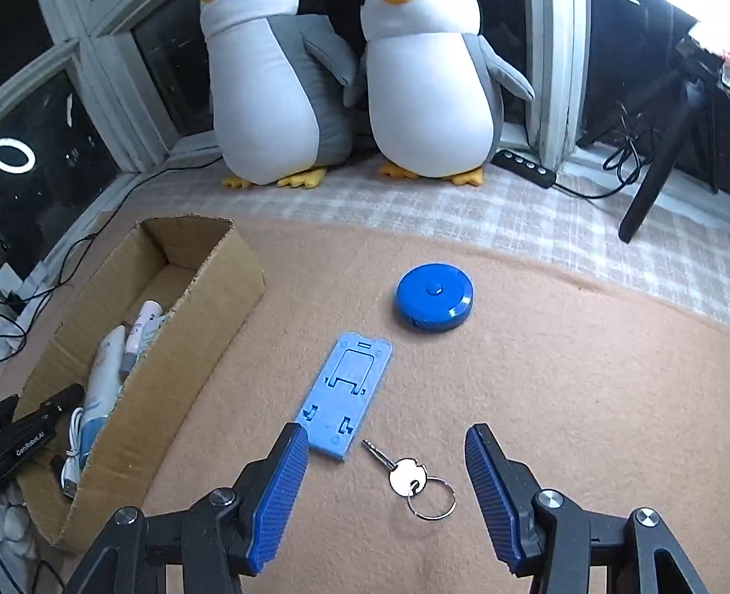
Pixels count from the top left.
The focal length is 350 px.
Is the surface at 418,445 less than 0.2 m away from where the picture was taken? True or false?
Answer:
true
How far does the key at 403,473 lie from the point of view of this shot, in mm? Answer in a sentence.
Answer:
From the lens, the key at 403,473 is about 163 mm away.
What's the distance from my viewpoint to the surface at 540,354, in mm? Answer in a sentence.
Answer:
The surface at 540,354 lies at roughly 189 mm from the camera.
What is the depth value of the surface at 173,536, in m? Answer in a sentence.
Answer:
The surface at 173,536 appears at a camera distance of 0.057 m.
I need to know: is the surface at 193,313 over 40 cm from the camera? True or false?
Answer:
false
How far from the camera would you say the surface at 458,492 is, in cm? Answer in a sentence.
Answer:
The estimated depth of the surface at 458,492 from the camera is 15.1 cm.
